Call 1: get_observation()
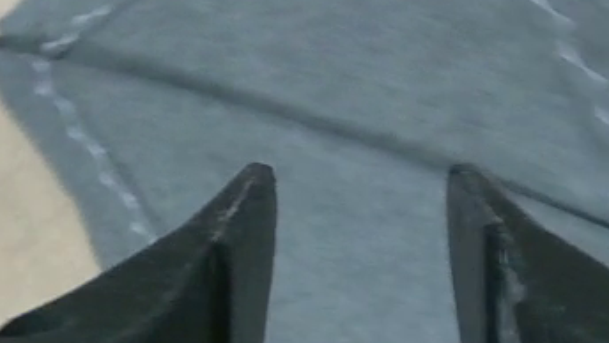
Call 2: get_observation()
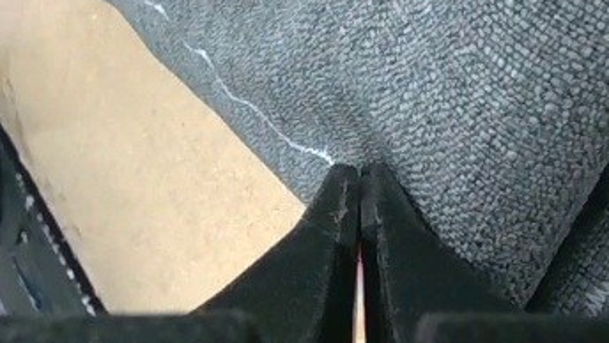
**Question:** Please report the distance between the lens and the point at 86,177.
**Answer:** ~32.3 cm

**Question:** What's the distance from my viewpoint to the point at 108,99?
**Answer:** ~27.8 cm

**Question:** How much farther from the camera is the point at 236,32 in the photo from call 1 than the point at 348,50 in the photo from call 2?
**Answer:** 17.3 cm

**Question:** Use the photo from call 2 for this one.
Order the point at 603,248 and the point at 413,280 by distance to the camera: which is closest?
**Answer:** the point at 413,280

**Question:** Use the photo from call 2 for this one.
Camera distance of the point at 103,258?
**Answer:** ~33.2 cm

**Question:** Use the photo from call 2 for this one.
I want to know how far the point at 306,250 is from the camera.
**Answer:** ~10.0 cm

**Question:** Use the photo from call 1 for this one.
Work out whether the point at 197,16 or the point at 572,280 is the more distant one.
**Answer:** the point at 197,16

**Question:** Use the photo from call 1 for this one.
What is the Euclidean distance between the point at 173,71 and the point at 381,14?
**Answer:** ~9.6 cm

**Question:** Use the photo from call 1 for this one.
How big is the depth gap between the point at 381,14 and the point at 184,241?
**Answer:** ~17.2 cm

